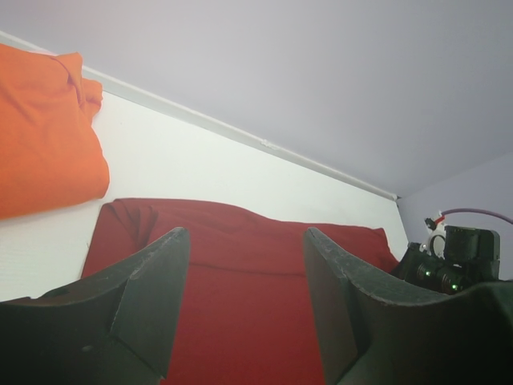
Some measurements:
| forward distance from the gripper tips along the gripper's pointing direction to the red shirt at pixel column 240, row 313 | 0.07 metres |
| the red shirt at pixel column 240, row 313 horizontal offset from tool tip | 0.02 metres left |
